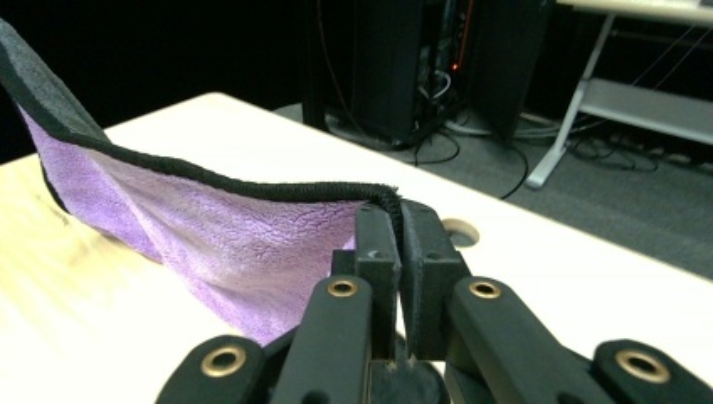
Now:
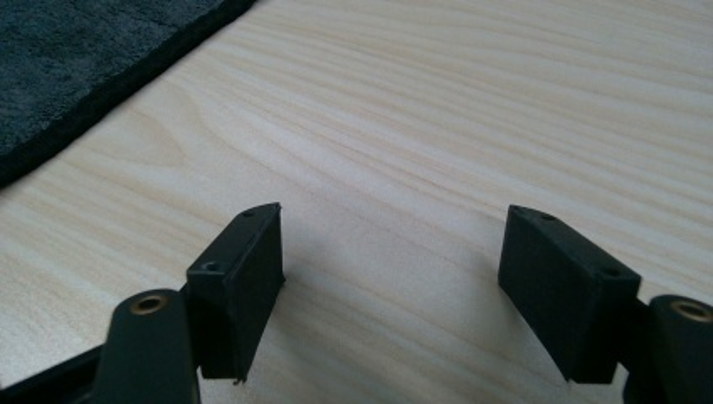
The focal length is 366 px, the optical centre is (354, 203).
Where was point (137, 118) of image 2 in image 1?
out of view
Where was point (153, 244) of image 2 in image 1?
out of view
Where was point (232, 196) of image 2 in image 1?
out of view
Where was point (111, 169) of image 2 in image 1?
out of view
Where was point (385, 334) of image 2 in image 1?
out of view
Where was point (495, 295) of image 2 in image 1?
out of view
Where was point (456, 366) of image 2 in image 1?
out of view
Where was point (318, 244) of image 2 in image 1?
out of view
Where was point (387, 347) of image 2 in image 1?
out of view
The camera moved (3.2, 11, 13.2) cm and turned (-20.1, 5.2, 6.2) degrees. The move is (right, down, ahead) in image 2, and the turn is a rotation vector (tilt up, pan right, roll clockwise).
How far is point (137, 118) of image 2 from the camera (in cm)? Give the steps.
In image 1: out of view, so can't triangulate
Depth by eye ≈ 14.0 cm
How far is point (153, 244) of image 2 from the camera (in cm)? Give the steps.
In image 1: out of view, so can't triangulate
Depth by eye ≈ 11.3 cm
